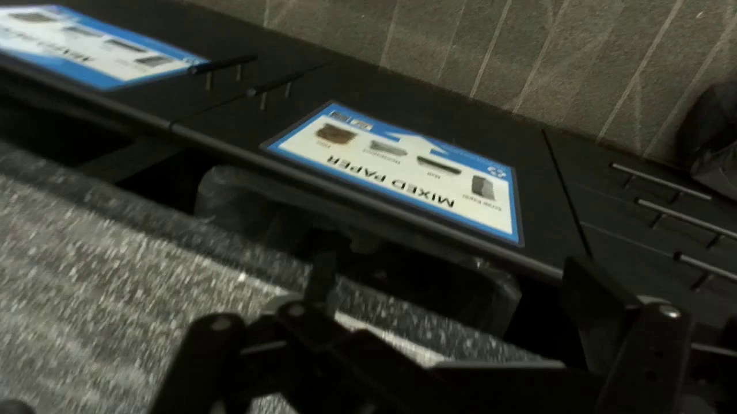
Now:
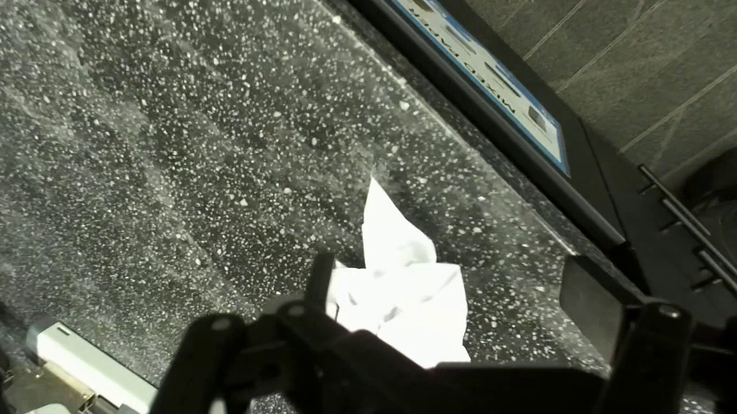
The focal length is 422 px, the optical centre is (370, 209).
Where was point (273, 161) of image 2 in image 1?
hidden
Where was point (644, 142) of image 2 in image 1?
[617, 119]
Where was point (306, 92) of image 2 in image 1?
hidden
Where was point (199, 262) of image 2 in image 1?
out of view
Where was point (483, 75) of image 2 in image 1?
[415, 177]
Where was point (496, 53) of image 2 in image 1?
[432, 126]
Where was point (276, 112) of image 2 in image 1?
hidden
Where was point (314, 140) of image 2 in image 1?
hidden
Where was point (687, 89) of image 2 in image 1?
[631, 59]
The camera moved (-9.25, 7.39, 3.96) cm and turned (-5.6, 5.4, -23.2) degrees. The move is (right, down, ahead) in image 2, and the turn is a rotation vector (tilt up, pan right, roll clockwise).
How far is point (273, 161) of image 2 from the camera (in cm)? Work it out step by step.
Match in image 1: hidden, so can't triangulate
Estimated depth: about 26.3 cm
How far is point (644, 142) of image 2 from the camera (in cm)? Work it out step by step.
Match in image 1: (617, 119)
Lens distortion: small
With the camera's turn undone = (617, 119) rotated by (5.6, -5.4, 23.2) degrees = (593, 176)
Parallax in x = 593 - 644 = -51 px
Pixels from centre = 593 - 370 = 223 px
Depth = (focal length * move right - pixels from centre * move ahead) / parallax = (422 * (-9.25) - 223 * 3.96) / (-51) = (-3903.5 - 883.08) / (-51) = -4786.58 / (-51) = 93.9 cm
